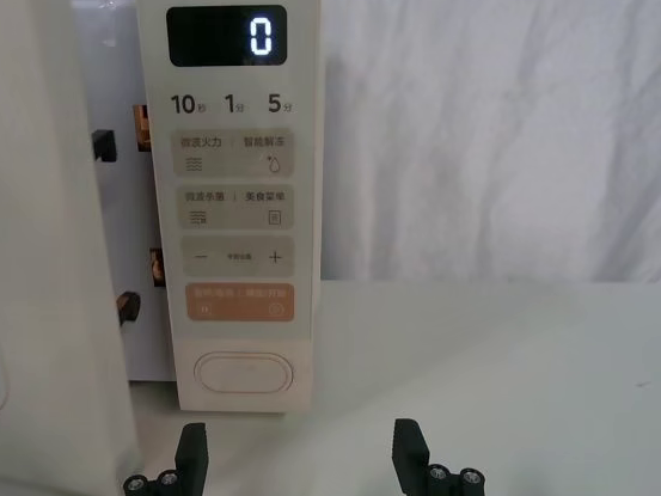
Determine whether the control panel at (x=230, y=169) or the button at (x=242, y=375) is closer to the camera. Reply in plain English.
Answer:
Comparing the control panel at (x=230, y=169) with the button at (x=242, y=375), the nearer to the camera is the control panel.
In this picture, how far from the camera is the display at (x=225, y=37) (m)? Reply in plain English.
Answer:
The estimated depth of the display at (x=225, y=37) from the camera is 0.207 m.
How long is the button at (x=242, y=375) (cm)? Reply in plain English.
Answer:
Along its longest axis, the button at (x=242, y=375) measures 5.8 cm.
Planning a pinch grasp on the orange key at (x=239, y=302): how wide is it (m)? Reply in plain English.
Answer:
For the orange key at (x=239, y=302), the width is 0.023 m.
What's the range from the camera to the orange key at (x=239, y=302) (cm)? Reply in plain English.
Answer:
The orange key at (x=239, y=302) appears at a camera distance of 25.7 cm.
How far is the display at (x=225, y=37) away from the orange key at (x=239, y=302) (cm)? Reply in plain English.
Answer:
Between the display at (x=225, y=37) and the orange key at (x=239, y=302), the distance is 13.0 cm.
